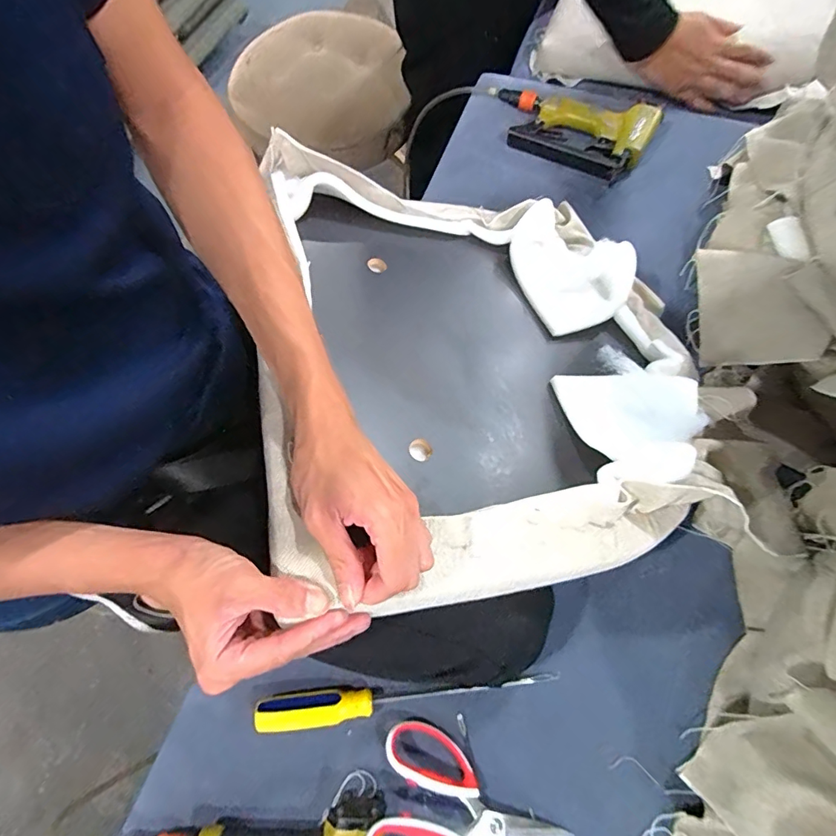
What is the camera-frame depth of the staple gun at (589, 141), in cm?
72.8
